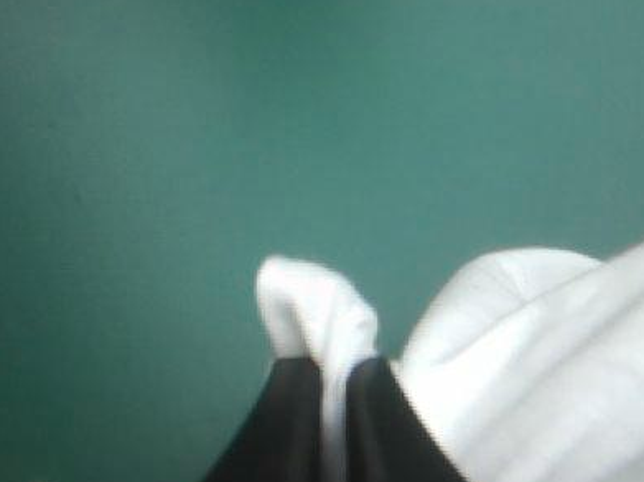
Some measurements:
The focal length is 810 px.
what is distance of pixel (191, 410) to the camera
Approximately 25.9 centimeters.
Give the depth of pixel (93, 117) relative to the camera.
Close to 29.4 centimeters.
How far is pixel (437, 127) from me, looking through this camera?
29.9 centimeters or so.
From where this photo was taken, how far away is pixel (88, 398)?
Pixel (88, 398) sits about 25.9 centimeters away.
